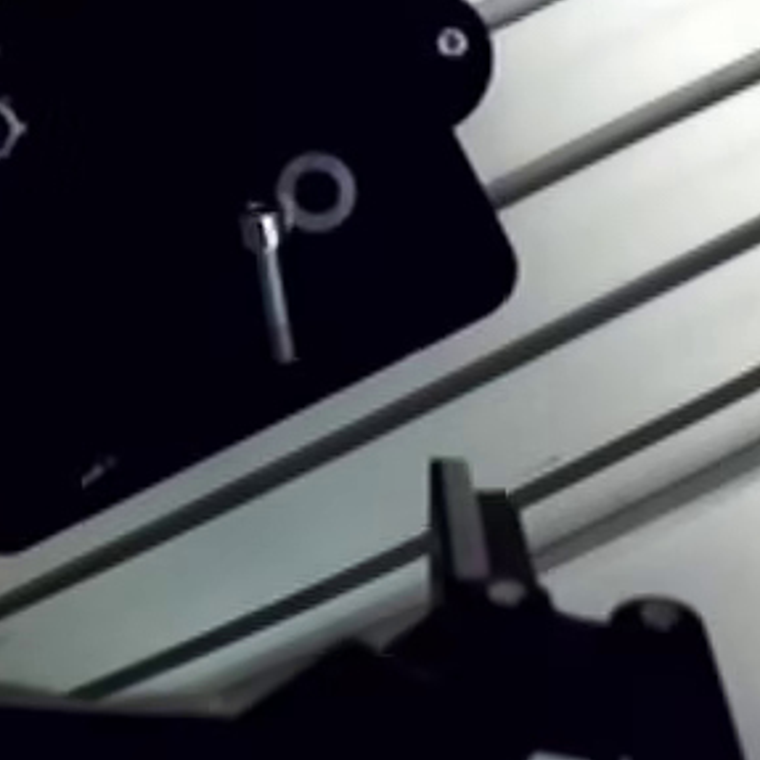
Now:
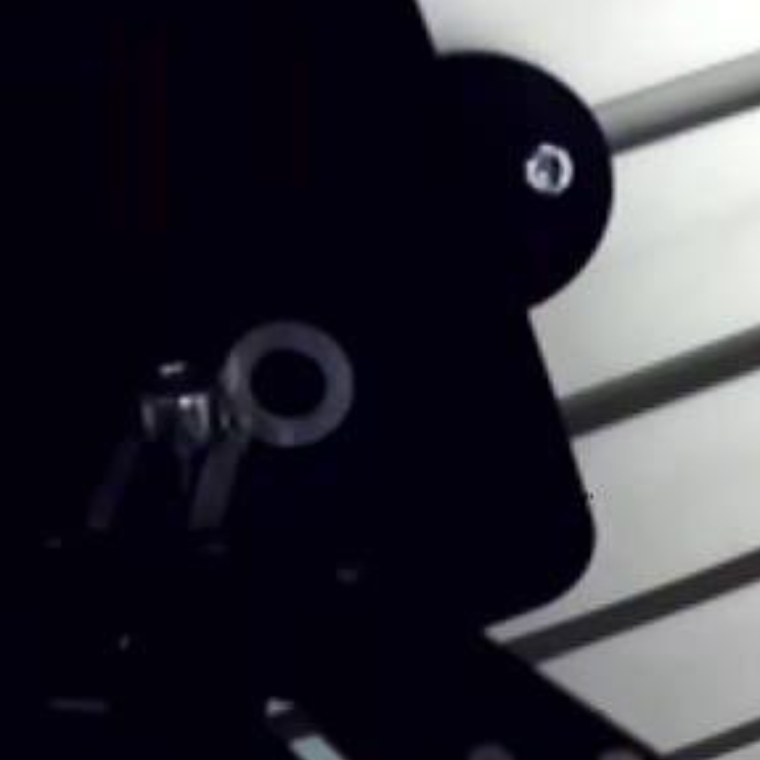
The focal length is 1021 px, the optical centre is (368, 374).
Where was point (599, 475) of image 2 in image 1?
[518, 233]
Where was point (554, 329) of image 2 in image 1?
[474, 139]
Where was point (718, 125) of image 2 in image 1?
[557, 4]
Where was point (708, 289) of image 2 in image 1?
[567, 105]
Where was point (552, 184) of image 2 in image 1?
[454, 50]
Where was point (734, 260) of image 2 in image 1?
[581, 85]
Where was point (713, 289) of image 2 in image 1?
[571, 105]
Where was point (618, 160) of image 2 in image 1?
[497, 33]
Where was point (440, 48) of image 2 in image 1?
out of view
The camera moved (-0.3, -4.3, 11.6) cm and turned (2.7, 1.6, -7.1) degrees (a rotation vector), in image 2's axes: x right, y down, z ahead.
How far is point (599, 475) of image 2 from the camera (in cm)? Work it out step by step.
Match in image 1: (518, 233)
Lens distortion: small
Without the rotation = (518, 233) rotated by (-2.7, -1.6, 7.1) degrees = (502, 300)
Shift in y = 300 − 475 = -175 px
Pixels from centre = 300 − 374 = -74 px
Depth = (focal length × move down − pixels from centre × move ahead) / shift = (1021 × (-4.3) − (-74) × 11.6) / (-175) = (-4390.3 − (-858.4)) / (-175) = -3531.9 / (-175) = 20.2 cm
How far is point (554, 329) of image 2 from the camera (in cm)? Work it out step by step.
Match in image 1: (474, 139)
Lens distortion: small
Without the rotation = (474, 139) rotated by (-2.7, -1.6, 7.1) degrees = (469, 203)
Shift in y = 203 − 329 = -126 px
Pixels from centre = 203 − 374 = -171 px
Depth = (focal length × move down − pixels from centre × move ahead) / shift = (1021 × (-4.3) − (-171) × 11.6) / (-126) = (-4390.3 − (-1983.6)) / (-126) = -2406.7 / (-126) = 19.1 cm
